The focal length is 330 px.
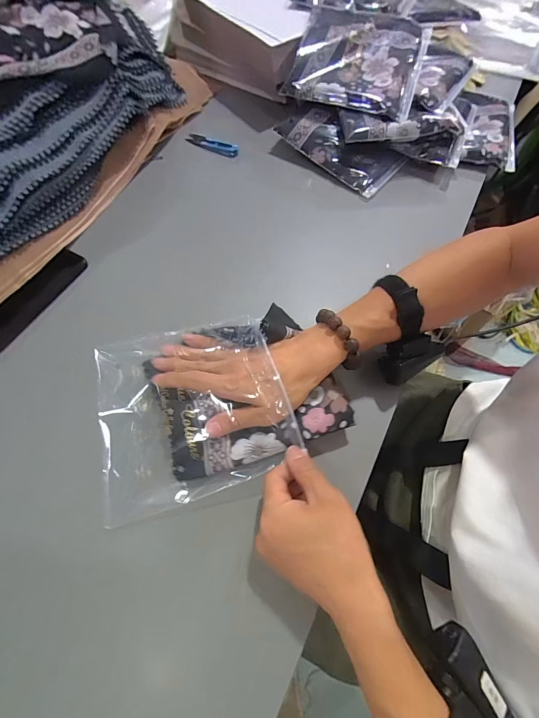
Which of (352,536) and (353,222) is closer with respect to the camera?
(352,536)

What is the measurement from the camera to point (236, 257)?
54.3cm

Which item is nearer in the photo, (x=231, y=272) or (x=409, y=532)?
(x=409, y=532)

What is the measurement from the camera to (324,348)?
0.324 metres

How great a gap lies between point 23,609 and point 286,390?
33.8cm

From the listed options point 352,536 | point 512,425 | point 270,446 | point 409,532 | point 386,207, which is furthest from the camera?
point 386,207

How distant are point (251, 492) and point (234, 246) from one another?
0.380 m

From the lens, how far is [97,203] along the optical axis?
0.501 m

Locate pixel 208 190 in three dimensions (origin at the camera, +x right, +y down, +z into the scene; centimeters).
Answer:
(-10.0, -27.5, 53.7)

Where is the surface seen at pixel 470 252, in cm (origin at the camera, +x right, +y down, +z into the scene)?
(19.6, -10.4, 32.1)

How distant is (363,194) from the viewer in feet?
1.691

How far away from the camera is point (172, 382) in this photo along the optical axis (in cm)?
34.0

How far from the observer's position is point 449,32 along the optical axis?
633 millimetres

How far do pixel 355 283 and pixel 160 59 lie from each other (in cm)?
50.1

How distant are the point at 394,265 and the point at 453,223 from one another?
0.102m

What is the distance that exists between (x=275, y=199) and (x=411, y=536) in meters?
0.514

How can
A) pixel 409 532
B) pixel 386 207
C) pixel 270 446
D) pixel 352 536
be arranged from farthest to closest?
pixel 386 207
pixel 409 532
pixel 270 446
pixel 352 536

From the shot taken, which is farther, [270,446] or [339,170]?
[339,170]

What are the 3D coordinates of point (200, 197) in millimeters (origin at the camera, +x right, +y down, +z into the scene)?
(-112, -264, 538)

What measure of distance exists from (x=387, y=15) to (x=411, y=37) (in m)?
0.062

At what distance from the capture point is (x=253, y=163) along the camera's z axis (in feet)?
1.820

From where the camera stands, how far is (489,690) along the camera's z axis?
231mm

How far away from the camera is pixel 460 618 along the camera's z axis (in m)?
0.313
